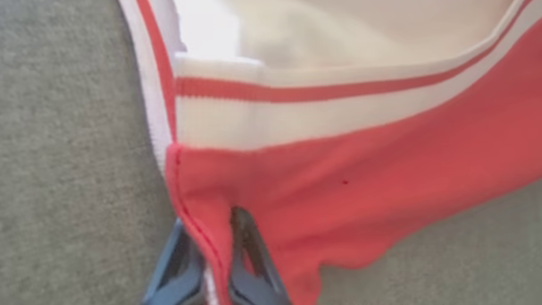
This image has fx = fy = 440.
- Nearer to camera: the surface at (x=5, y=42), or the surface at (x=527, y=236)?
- Going with the surface at (x=5, y=42).
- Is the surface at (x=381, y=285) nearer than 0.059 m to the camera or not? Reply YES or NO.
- NO
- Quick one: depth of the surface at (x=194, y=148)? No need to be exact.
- Approximately 0.09 m.
